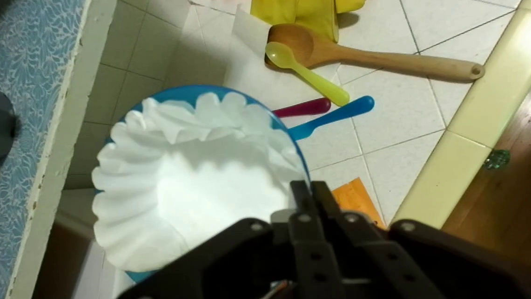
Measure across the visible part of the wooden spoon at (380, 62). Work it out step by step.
Real size ≈ 28.6 cm
Endpoints: (268, 38), (468, 81)
Size in the image = √((468 − 268)² + (81 − 38)²) = 205 px
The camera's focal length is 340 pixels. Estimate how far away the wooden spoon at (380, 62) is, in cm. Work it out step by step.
Depth = focal length × real size / size in the image = 340 × 28.6 / 205 = 47.4 cm
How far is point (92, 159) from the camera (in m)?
0.645
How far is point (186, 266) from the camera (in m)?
0.099
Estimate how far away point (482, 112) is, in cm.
41.2
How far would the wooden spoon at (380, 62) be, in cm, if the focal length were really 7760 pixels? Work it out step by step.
Depth = focal length × real size / size in the image = 7760 × 28.6 / 205 = 1082.6 cm
